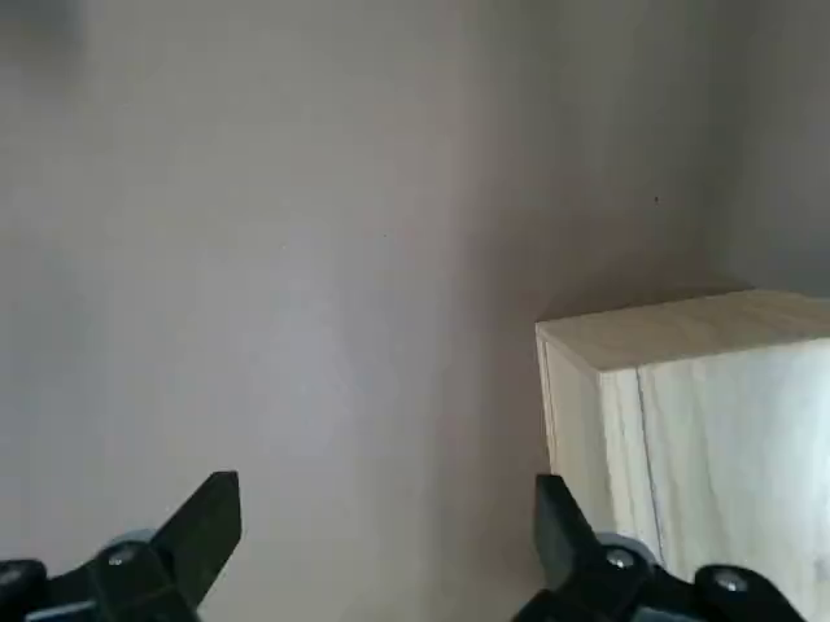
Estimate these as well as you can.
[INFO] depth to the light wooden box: 36.6 cm
